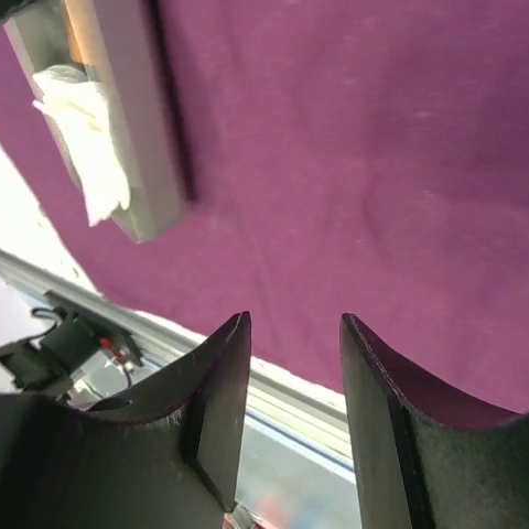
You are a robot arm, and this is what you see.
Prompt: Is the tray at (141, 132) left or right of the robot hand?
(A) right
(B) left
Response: B

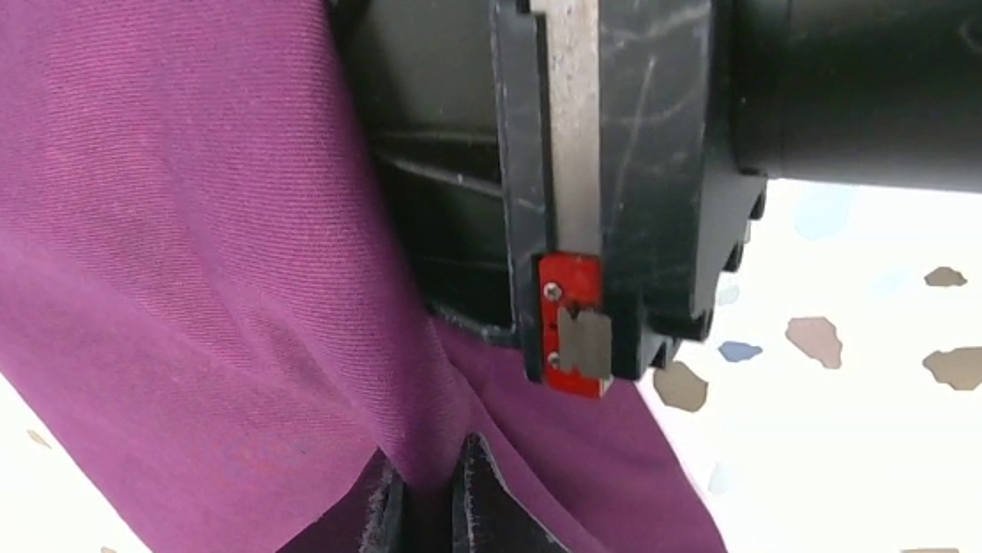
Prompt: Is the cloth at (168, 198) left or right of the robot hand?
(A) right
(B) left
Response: B

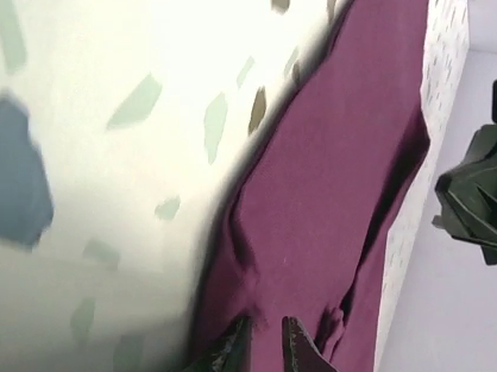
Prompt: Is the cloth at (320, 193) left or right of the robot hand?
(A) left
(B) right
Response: B

